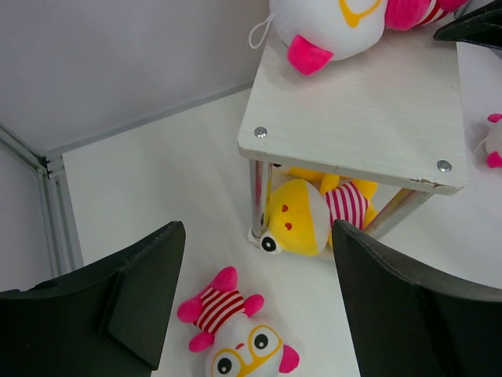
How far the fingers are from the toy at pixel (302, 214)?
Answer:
313 mm.
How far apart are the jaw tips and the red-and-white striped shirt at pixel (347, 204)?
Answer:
352 mm.
